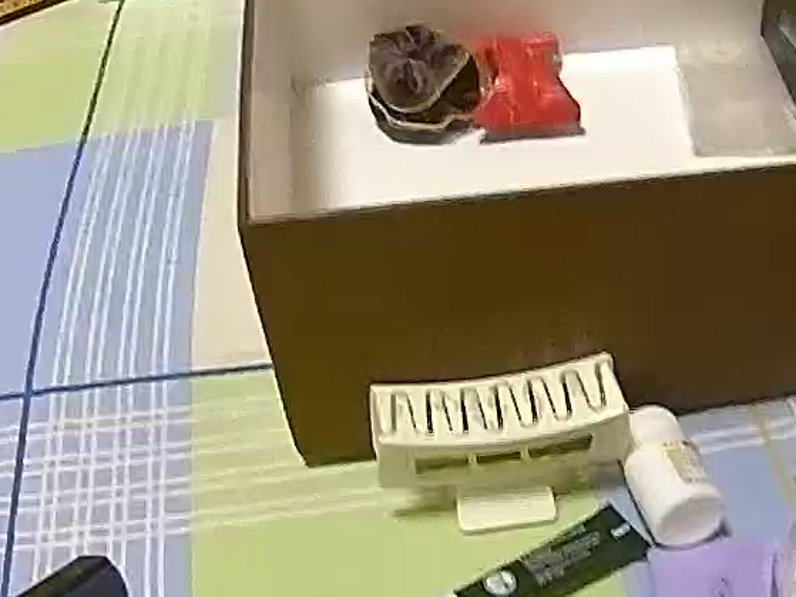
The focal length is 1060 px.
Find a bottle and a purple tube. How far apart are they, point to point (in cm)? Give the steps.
Bottle: at (667, 480), depth ≈ 34.6 cm
Purple tube: at (714, 596), depth ≈ 32.6 cm
Offset in the image plane ≈ 3.7 cm
Depth offset = 34.6 - 32.6 = 2.0 cm
Distance = √(offset in the image plane² + depth offset²) = √(3.7² + 2.0²) = 4.2 cm
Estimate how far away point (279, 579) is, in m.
0.355
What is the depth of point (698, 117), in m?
0.513
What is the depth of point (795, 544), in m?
0.326
